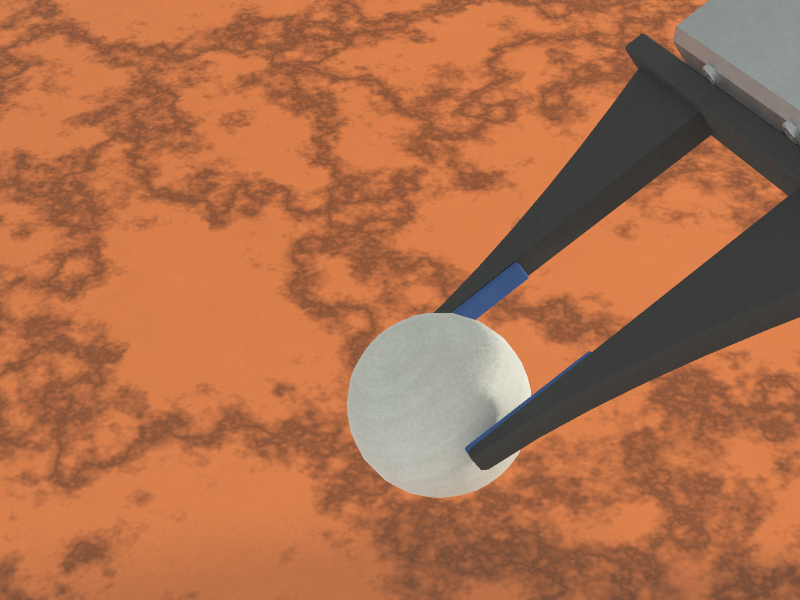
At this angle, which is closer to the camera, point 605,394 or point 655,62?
point 605,394

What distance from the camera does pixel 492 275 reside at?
0.341m

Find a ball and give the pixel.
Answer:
(433,402)

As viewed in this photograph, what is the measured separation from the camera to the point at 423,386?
307mm

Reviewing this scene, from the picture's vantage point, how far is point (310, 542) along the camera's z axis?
669mm

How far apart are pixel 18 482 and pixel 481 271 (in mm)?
416

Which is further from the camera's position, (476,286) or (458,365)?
(476,286)

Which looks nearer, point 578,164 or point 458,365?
point 458,365

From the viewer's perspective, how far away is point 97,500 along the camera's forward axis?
69.0 cm

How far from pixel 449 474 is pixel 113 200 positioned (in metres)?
0.593

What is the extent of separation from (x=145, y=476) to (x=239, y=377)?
77mm

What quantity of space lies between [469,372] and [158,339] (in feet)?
1.599

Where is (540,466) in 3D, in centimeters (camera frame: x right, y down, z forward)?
(6.5, 7.8, 70.2)

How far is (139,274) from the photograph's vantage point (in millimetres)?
817

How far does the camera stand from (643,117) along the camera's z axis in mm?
347

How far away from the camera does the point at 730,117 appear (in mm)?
323

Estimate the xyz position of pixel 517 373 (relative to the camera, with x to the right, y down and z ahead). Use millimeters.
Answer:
(25, 15, 317)

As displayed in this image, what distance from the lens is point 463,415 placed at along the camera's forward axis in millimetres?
306
